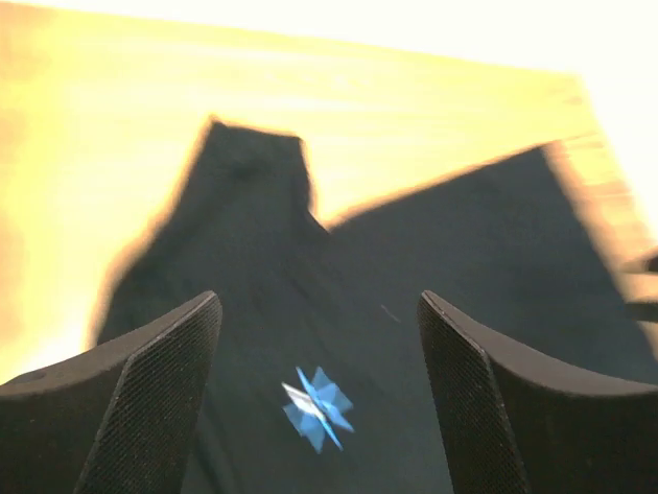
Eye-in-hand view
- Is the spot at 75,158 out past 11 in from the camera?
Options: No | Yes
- Yes
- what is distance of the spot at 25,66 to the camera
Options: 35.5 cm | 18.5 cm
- 35.5 cm
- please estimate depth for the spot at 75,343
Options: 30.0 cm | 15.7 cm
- 30.0 cm
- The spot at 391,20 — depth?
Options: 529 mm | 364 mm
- 529 mm
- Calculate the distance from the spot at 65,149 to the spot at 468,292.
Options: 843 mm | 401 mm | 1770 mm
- 401 mm
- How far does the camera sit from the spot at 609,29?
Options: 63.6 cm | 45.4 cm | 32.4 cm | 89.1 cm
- 63.6 cm
